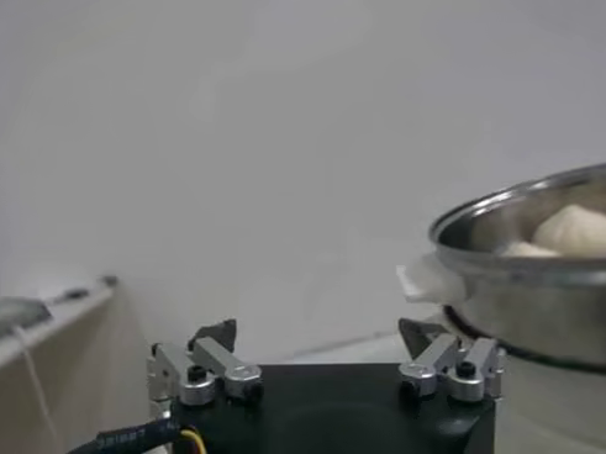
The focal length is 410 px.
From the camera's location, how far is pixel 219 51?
0.620 m

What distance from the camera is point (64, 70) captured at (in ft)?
2.096

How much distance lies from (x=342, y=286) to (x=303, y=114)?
0.284 meters

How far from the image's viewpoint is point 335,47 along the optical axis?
609 mm

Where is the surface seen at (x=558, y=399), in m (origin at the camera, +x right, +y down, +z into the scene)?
(0.159, 0.107, 0.251)

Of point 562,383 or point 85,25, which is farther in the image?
point 85,25

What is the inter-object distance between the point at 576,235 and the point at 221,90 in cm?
50.8

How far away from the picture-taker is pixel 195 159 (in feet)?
2.138

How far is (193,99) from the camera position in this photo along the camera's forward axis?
635 mm

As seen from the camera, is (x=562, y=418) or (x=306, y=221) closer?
(x=562, y=418)

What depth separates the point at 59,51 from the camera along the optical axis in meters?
0.634

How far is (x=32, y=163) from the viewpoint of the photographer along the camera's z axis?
66.6 cm

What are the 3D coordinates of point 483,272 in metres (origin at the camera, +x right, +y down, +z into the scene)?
(0.121, 0.030, 0.273)

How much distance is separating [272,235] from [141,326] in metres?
0.287

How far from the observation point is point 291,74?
0.619 metres

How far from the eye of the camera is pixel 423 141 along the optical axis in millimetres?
624

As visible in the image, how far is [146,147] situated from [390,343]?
0.504 m

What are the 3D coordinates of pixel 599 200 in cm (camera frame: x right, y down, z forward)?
(30.3, -2.7, 41.6)

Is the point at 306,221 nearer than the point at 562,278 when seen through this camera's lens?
No

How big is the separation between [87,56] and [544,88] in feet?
2.301

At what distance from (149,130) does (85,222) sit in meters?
0.196
